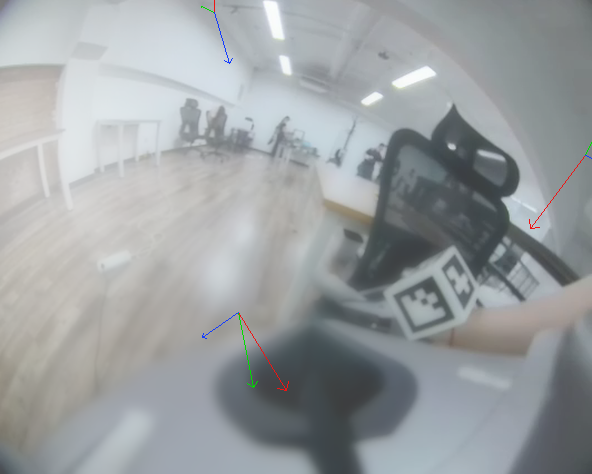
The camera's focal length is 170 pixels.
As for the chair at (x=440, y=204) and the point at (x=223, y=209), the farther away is the point at (x=223, y=209).
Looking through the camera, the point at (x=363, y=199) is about 57 centimeters away.
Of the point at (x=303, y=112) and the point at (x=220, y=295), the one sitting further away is the point at (x=303, y=112).
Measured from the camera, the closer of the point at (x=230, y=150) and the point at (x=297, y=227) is the point at (x=297, y=227).
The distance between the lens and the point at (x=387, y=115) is 426 centimeters.
